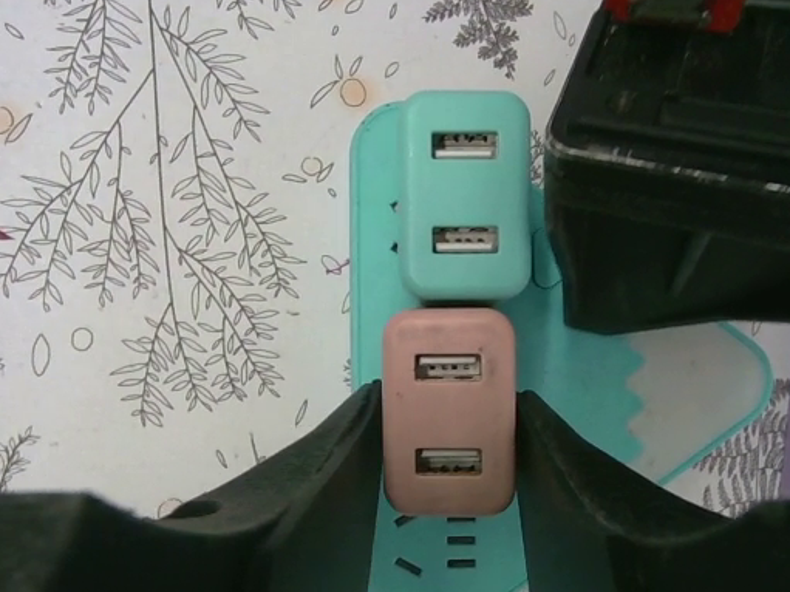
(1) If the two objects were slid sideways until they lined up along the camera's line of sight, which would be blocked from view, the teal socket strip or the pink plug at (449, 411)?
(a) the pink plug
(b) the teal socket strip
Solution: b
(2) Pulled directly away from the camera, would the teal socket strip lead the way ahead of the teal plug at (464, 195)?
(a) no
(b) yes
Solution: b
